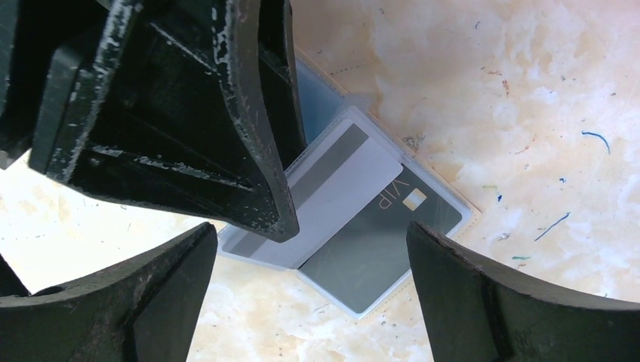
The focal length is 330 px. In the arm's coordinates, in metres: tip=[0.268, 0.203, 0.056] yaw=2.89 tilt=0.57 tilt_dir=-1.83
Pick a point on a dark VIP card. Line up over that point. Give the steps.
Dark VIP card: pixel (356, 267)
Spot straight below the gripper: (311, 216)
Offset right in the picture: about 0.027 m
Offset up in the picture: about -0.040 m
Picture right, in the arm's axes = (cos(yaw), sin(yaw)) = (cos(2.89), sin(2.89)) = (-0.969, 0.249)
Picture up, in the arm's axes = (-sin(yaw), cos(yaw)) = (-0.249, -0.969)
Move = offset right * picture right + offset up * picture up = 0.027 * (-0.969, 0.249) + (-0.040) * (-0.249, -0.969) = (-0.016, 0.045) m
New position = tip + move = (0.268, 0.203) + (-0.016, 0.045) = (0.252, 0.248) m
Distance to move = sqrt((-0.016)^2 + 0.045^2) = 0.048 m
Lined up already (within 0.02 m)? 0.048 >= 0.02, so no
